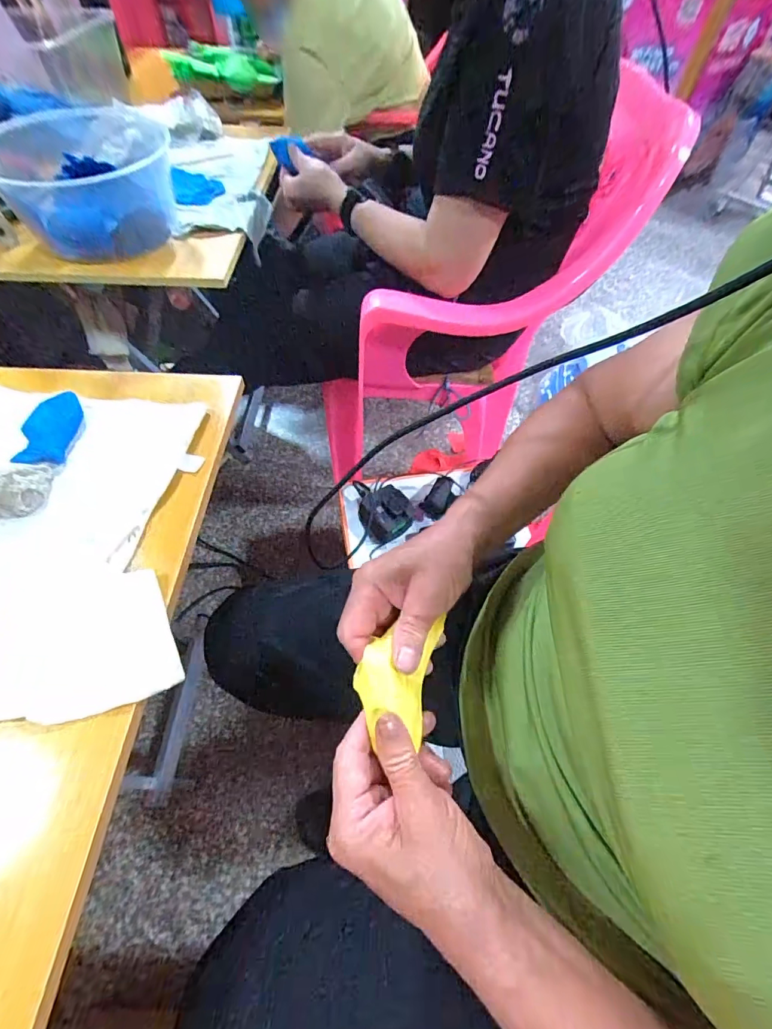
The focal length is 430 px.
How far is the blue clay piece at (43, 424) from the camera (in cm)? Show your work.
Opposite edges: (76, 395), (12, 462)
Actual span ≈ 9.7 cm
Span in the image = sqrt((76 - 12)^2 + (462 - 395)^2) = 93 px
Depth = focal length * actual span / span in the image = 430 * 9.7 / 93 = 44.8 cm
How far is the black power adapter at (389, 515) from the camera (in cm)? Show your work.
Opposite edges: (385, 484), (384, 545)
Actual span ≈ 10.4 cm
Span in the image = sqrt((385 - 384)^2 + (545 - 484)^2) = 61 px
Depth = focal length * actual span / span in the image = 430 * 10.4 / 61 = 73.3 cm
